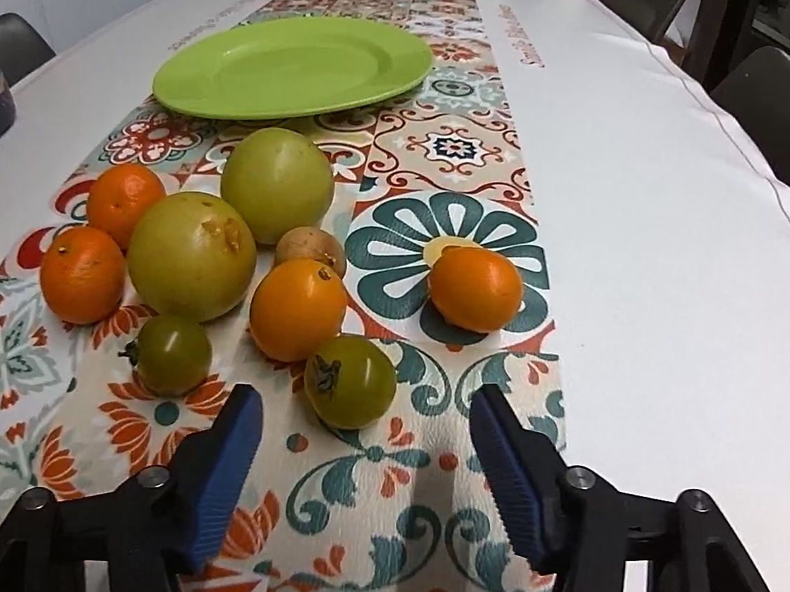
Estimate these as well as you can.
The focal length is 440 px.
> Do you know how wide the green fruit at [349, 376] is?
About 2.8 cm
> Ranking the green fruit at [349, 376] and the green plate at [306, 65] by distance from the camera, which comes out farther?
The green plate
